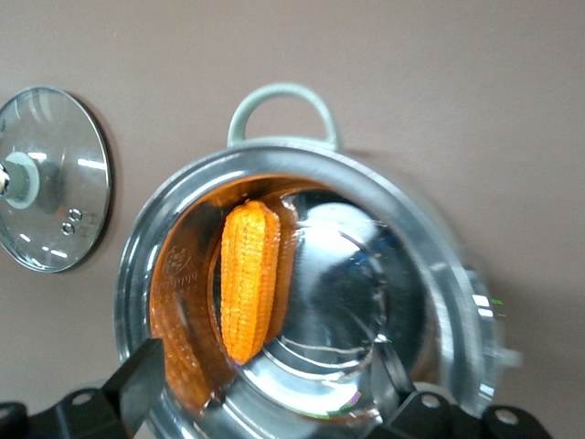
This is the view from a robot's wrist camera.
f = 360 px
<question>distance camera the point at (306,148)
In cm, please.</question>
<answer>Depth: 20 cm.</answer>
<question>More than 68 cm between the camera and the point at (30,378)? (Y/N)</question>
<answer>N</answer>
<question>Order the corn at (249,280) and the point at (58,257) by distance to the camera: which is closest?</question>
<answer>It looks like the corn at (249,280) is nearer.</answer>
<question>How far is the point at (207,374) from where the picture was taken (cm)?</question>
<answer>Looks like 29 cm.</answer>
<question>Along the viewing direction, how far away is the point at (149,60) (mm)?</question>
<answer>About 395 mm.</answer>
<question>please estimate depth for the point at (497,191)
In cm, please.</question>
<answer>Estimated at 28 cm.</answer>
